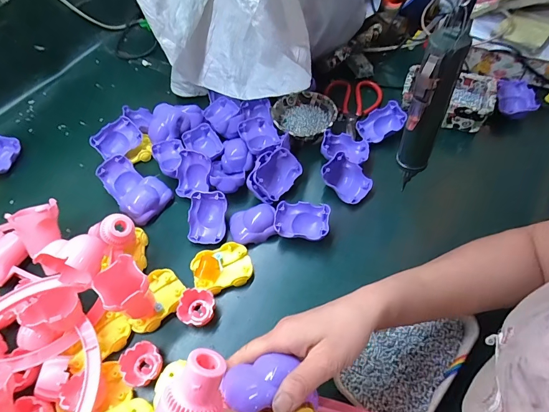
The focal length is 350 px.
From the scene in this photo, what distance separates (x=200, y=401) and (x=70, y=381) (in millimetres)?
281

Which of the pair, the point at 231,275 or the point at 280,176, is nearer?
the point at 231,275

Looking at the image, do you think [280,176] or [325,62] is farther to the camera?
[325,62]

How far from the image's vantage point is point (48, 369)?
40.1 centimetres

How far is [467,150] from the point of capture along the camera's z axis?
63.8cm

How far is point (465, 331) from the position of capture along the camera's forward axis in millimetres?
436

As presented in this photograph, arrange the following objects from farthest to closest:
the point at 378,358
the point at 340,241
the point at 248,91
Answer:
the point at 248,91 → the point at 340,241 → the point at 378,358

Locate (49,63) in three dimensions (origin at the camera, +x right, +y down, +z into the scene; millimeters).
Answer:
(-524, -332, 798)

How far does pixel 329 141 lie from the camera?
2.011ft

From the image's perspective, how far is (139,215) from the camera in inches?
21.49

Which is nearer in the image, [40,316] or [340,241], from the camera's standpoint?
[40,316]

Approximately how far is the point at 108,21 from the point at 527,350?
1059mm

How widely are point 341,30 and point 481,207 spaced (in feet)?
1.491

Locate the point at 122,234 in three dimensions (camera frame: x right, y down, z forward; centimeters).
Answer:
(-19.3, 3.6, 43.5)

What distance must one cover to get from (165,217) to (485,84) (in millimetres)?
622

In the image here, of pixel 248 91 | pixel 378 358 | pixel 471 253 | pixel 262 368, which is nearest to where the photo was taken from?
pixel 262 368

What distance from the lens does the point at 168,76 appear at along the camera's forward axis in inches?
30.63

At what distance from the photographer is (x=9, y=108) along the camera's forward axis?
77.2 centimetres

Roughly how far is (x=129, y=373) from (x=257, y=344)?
0.217 m

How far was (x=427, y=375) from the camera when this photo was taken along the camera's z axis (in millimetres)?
404

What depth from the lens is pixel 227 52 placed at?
641mm

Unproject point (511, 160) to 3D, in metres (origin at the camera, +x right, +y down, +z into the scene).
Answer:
(0.423, -0.081, 0.630)

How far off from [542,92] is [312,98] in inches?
17.56
